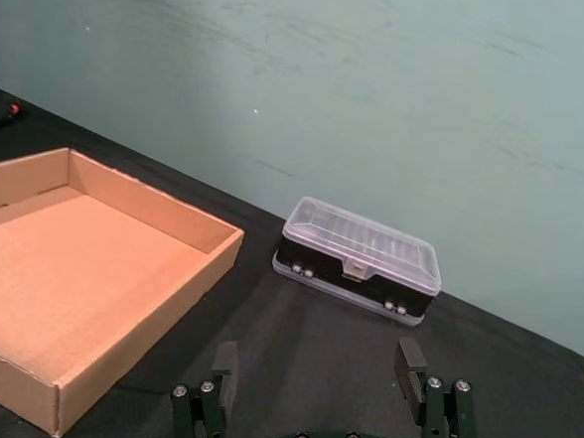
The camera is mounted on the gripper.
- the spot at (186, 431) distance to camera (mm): 120
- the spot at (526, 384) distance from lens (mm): 363
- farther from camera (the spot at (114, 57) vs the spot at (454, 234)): spot at (114, 57)
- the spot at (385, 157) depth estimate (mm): 681
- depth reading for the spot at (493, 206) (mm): 648
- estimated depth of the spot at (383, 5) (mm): 600
